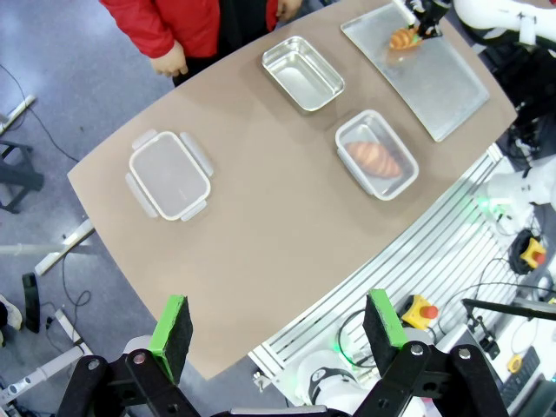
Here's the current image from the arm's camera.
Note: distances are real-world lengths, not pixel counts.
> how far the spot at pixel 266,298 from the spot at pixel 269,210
roughly 19.2 cm
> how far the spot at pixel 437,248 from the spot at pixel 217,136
roughly 69.6 cm
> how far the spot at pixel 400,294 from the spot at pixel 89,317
roughly 154.2 cm
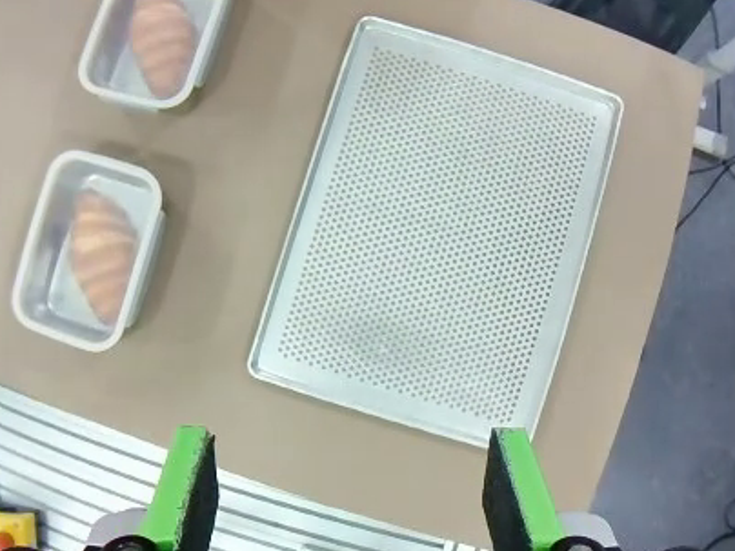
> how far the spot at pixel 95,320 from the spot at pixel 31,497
roughly 34.9 cm
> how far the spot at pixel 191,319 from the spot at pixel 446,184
roughly 30.5 cm
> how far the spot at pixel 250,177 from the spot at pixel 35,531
roughly 60.3 cm
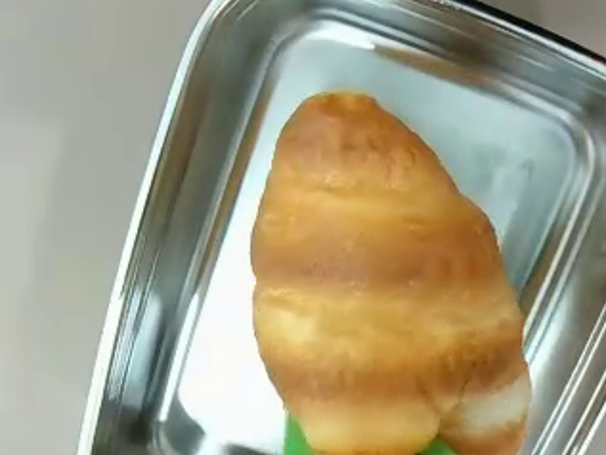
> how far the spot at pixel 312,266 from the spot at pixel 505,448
roughly 6.0 cm
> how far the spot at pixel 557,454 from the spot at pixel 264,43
roughly 14.3 cm
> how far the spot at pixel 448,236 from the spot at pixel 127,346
roughly 10.5 cm
